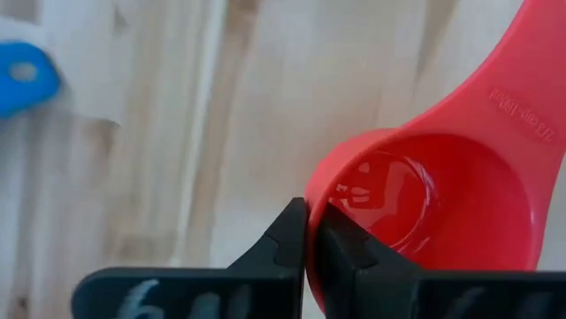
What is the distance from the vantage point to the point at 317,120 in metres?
0.153

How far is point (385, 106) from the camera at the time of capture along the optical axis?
154mm

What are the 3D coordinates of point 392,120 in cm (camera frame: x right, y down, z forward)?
(5.8, -2.2, 15.5)

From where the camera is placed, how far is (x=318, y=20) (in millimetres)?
147

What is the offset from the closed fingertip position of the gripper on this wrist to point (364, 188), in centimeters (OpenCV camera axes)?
(2.6, -0.7, 1.9)

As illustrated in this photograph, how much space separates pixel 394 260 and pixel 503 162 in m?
0.066

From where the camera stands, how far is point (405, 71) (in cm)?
15.2

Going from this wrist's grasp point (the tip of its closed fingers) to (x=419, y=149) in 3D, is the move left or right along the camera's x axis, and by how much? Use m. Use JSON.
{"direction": "right", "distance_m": 0.045}

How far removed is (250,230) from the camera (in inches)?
6.26

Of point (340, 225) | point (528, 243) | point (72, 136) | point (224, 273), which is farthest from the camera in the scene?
point (72, 136)

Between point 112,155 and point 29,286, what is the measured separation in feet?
0.288

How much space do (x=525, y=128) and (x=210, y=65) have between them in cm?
13.6

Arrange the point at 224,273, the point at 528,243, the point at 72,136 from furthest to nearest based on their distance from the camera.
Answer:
1. the point at 72,136
2. the point at 528,243
3. the point at 224,273

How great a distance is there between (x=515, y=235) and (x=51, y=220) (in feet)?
0.712

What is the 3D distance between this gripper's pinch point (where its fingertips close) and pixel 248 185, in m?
0.056

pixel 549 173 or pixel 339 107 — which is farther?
pixel 339 107

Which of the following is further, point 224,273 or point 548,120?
point 548,120

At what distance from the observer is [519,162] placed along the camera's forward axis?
9.7cm

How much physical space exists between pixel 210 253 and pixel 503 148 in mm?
143

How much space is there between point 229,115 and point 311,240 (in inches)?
3.41

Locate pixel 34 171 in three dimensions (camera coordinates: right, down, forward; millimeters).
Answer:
(-132, 5, 149)

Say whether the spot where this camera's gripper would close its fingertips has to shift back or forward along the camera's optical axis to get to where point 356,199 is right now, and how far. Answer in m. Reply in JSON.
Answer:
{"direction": "forward", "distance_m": 0.020}

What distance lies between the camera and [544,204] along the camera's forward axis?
100 mm

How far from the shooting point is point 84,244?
0.510 ft

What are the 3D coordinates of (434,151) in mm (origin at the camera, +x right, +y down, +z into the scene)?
(60, -4, 114)

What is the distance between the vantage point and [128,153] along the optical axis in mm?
151
